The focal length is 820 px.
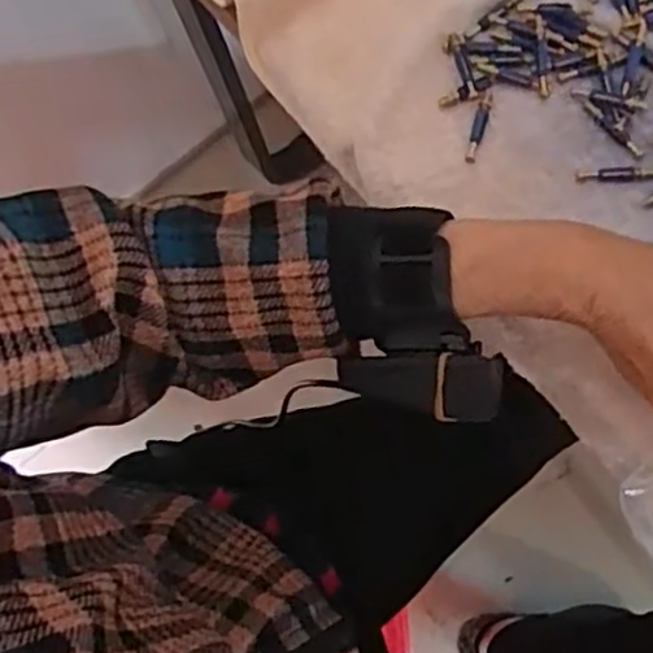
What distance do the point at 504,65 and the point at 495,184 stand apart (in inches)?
2.69

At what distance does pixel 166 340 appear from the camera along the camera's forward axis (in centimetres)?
36.5

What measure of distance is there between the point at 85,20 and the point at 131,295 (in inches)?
33.53

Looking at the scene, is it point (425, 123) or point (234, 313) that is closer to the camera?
point (234, 313)

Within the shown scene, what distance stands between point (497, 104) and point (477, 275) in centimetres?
14.0

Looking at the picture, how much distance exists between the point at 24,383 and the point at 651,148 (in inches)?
12.30

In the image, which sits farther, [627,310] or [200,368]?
[200,368]

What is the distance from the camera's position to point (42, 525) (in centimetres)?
32.6

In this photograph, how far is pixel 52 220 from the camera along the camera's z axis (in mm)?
352

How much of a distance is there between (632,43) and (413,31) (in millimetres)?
115

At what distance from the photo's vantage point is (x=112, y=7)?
3.559 ft

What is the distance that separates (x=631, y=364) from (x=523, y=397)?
1.143 ft

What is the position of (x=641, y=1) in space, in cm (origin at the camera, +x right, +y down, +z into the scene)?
(16.8, -17.1, 43.3)

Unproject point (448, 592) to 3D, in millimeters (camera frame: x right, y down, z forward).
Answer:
(164, 358, 1060)

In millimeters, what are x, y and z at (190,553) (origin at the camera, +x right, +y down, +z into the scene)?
(-76, 129, 462)

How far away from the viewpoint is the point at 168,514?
0.479 metres

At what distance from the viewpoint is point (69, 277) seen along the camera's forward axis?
347 mm

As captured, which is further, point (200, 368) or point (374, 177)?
point (374, 177)

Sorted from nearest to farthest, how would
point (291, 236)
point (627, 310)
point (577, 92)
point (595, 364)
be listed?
point (627, 310)
point (291, 236)
point (595, 364)
point (577, 92)

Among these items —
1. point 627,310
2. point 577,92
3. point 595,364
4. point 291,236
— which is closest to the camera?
point 627,310

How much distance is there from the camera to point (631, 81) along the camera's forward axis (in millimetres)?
420

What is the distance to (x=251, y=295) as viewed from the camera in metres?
0.346

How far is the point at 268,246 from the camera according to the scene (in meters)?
0.345
